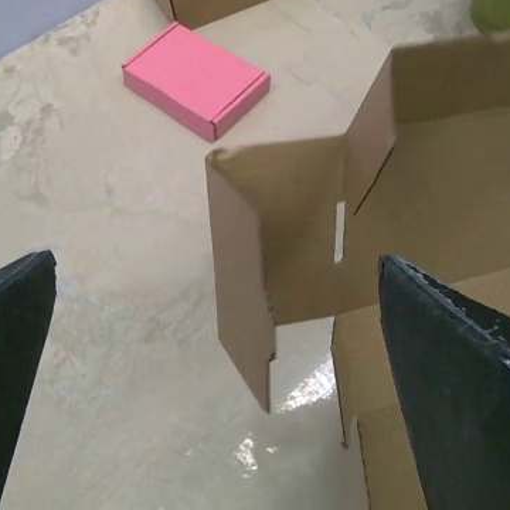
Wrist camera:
<question>So is the paper box near <485, 162> left of the fingers, or right of them?</question>
<answer>Right</answer>
<question>Is the gripper going to be short of the paper box near <485, 162> even after moving 5 cm in the direction it points?</question>
<answer>Yes</answer>
